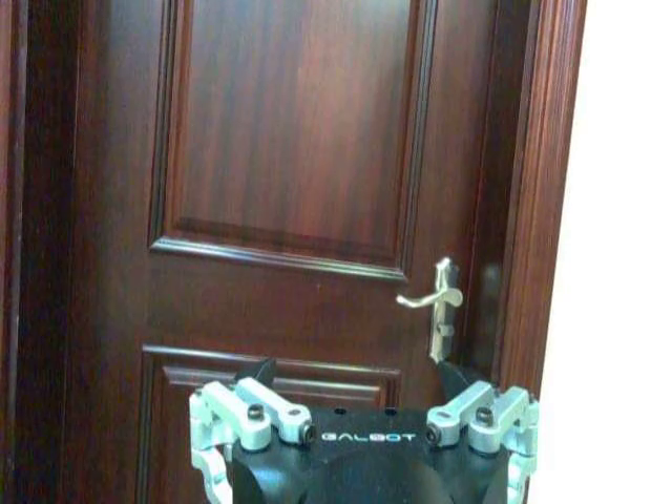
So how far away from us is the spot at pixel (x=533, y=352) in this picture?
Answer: 53.1 centimetres
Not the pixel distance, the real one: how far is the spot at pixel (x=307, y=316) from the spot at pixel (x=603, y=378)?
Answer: 50.3 centimetres
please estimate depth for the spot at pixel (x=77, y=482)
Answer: 54.7 centimetres
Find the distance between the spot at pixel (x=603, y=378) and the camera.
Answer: 57.2 centimetres
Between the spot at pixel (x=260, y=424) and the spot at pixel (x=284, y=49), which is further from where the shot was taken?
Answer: the spot at pixel (x=284, y=49)
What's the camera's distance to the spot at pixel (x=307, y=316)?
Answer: 58.7 centimetres
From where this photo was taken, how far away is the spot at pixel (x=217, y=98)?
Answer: 55.7 centimetres
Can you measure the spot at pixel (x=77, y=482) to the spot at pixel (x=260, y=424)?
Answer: 61.5 centimetres
